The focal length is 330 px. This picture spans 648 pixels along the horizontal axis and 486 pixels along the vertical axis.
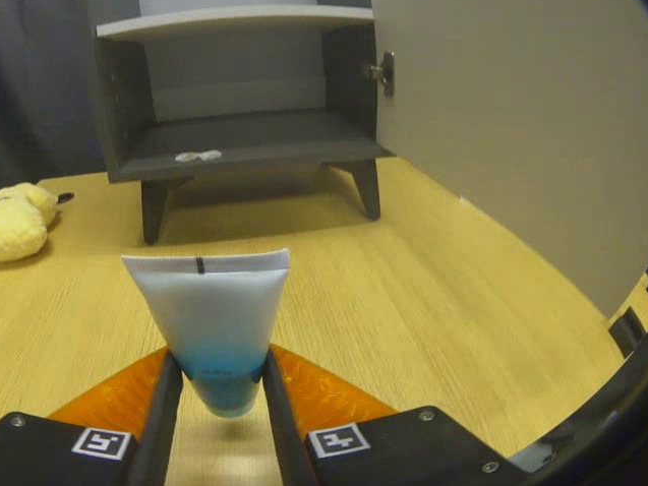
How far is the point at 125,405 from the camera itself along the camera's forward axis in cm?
8.6

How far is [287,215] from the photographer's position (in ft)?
1.538

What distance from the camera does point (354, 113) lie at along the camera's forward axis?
46.9cm

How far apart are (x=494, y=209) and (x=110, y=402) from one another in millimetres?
263

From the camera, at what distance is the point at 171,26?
0.265m

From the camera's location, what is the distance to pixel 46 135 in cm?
61.8

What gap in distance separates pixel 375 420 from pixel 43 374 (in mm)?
298

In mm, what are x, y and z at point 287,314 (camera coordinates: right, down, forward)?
(-32, 79, 313)

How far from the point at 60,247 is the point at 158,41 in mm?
424

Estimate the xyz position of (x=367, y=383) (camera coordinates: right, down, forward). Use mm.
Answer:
(43, 131, 252)

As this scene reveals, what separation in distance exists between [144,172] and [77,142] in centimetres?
60.9

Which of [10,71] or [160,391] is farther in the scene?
[10,71]

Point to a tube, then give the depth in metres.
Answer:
(212, 318), 0.098 metres

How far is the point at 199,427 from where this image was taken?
0.660ft

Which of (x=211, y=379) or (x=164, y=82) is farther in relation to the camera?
(x=164, y=82)

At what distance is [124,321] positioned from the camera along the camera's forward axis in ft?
0.915

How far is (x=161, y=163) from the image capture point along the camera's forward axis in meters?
0.328

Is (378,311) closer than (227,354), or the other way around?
(227,354)
